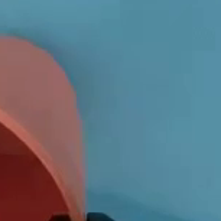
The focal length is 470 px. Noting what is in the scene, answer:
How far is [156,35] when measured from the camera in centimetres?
19.8

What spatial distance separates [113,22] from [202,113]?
0.054m

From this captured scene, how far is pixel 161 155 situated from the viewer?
21.1 cm

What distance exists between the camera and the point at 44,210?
5.79 inches

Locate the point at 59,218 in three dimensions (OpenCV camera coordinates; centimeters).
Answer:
(-1.1, 2.4, 10.0)

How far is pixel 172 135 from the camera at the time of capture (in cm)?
20.9

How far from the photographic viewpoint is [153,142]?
0.686 ft

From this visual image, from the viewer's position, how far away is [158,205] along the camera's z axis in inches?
8.53

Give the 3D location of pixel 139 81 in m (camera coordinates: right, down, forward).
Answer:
(0.011, -0.012, 0.202)

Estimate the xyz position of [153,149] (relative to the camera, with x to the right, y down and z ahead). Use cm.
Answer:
(1.8, 1.7, 21.0)

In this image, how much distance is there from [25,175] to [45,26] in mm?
63

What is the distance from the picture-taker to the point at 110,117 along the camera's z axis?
20.5cm

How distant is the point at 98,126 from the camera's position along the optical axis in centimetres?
20.6

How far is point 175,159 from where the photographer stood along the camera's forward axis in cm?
21.1
